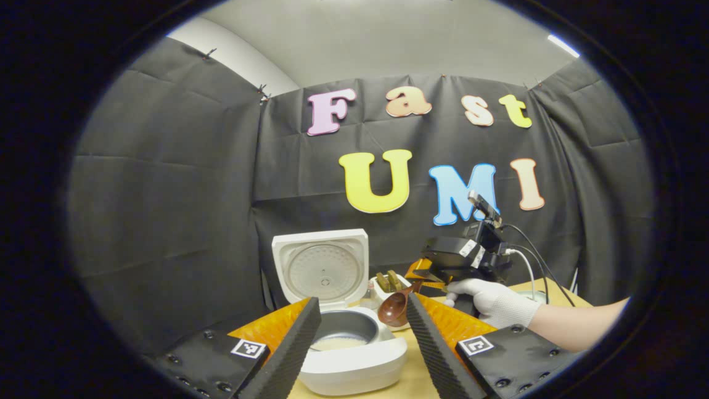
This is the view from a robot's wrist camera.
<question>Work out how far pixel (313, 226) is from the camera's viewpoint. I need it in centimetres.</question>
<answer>roughly 95.0 cm</answer>
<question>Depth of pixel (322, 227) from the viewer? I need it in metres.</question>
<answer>roughly 0.948 m</answer>
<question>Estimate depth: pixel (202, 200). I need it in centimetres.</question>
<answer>roughly 65.6 cm</answer>
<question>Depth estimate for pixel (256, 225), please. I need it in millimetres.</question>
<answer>roughly 963 mm</answer>
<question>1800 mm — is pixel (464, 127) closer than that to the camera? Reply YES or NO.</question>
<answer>YES</answer>
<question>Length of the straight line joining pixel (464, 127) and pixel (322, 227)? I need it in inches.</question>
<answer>roughly 38.3 in</answer>
